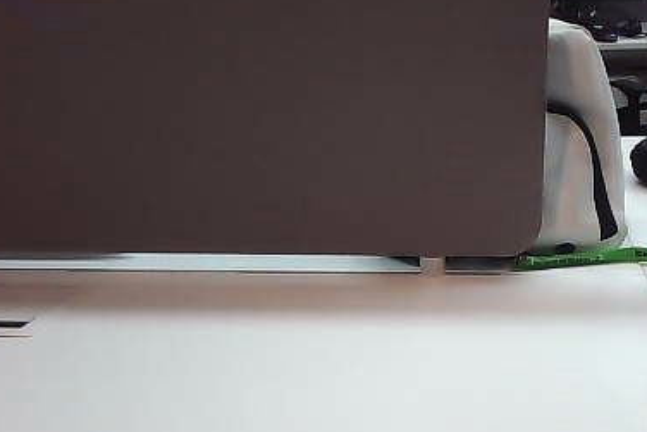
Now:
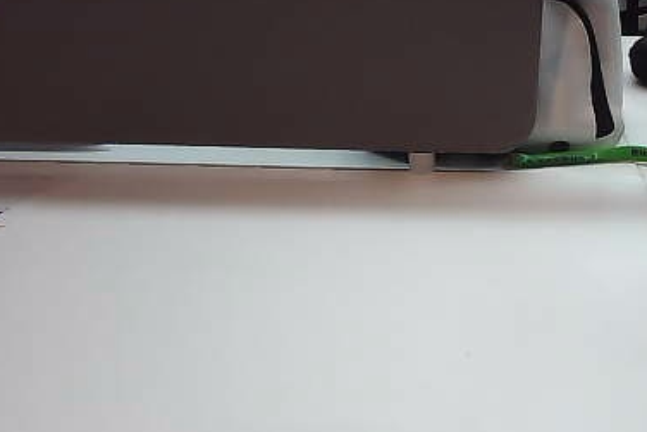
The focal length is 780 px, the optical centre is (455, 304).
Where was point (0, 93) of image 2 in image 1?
[32, 207]
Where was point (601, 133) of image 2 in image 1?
[605, 235]
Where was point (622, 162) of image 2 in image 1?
[626, 263]
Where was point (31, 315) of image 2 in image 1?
[55, 426]
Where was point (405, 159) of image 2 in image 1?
[416, 262]
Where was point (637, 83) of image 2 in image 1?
[639, 183]
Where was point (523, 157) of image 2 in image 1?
[530, 259]
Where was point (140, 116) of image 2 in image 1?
[164, 226]
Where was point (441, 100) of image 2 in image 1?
[450, 208]
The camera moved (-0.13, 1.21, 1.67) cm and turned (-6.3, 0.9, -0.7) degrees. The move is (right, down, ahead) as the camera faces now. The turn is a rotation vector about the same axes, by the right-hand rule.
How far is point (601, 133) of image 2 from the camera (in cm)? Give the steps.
Match in image 1: (605, 235)
Lens distortion: small
Without the rotation = (605, 235) rotated by (6.3, -0.9, 0.7) degrees = (596, 149)
Disparity in y = 149 - 133 = 16 px
Pixels from centre = 149 - 304 = -155 px
Depth = (focal length * move down - pixels from centre * move ahead) / disparity = (780 * 1.21 - (-155) * 1.67) / 16 = (943.8 - (-258.85)) / 16 = 1202.65 / 16 = 75.2 cm
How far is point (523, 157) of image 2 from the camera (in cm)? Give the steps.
Match in image 1: (530, 259)
Lens distortion: small
Without the rotation = (530, 259) rotated by (6.3, -0.9, 0.7) degrees = (520, 173)
Disparity in y = 173 - 157 = 16 px
Pixels from centre = 173 - 304 = -131 px
Depth = (focal length * move down - pixels from centre * move ahead) / disparity = (780 * 1.21 - (-131) * 1.67) / 16 = (943.8 - (-218.77)) / 16 = 1162.57 / 16 = 72.7 cm
